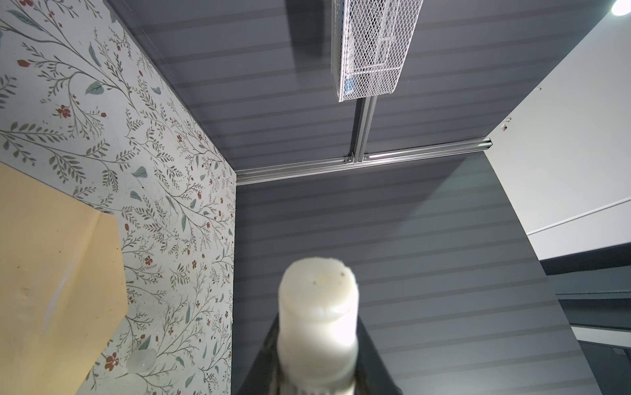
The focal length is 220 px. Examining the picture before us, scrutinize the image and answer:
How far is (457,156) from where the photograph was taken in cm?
81.6

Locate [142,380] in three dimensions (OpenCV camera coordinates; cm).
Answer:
(-25.1, 24.7, 32.0)

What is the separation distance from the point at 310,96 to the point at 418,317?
0.640 meters

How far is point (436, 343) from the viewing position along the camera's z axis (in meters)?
0.603

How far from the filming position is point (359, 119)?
2.104ft

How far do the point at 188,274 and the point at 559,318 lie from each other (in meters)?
0.956

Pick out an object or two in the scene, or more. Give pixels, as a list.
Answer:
- envelope [51,274]

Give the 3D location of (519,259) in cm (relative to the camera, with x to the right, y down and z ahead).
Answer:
(61.4, 17.4, 66.7)

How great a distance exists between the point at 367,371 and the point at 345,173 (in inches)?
30.50

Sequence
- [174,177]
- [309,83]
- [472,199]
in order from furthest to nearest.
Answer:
[472,199], [309,83], [174,177]

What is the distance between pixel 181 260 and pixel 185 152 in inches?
8.64

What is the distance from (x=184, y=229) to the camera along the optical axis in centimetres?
46.2

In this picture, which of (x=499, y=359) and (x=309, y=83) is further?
(x=499, y=359)

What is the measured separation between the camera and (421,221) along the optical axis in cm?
73.3

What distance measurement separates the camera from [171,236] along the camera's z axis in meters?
0.416

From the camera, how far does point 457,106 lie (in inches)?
25.64

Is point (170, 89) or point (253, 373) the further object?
point (170, 89)

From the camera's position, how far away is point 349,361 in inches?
2.75
